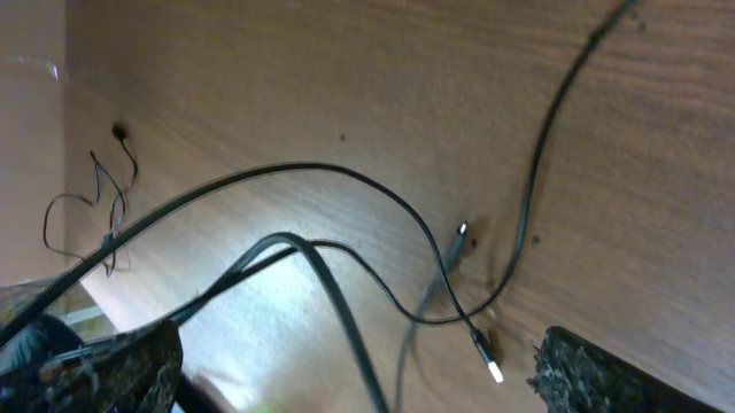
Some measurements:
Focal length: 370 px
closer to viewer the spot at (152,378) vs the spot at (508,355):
The spot at (152,378)
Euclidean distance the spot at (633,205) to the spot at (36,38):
81.8 centimeters
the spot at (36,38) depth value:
58.9 centimeters
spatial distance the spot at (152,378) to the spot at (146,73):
50.4 centimeters
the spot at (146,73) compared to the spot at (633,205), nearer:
The spot at (633,205)
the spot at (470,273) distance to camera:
25.7 centimeters
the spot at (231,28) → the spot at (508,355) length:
38.1 centimeters
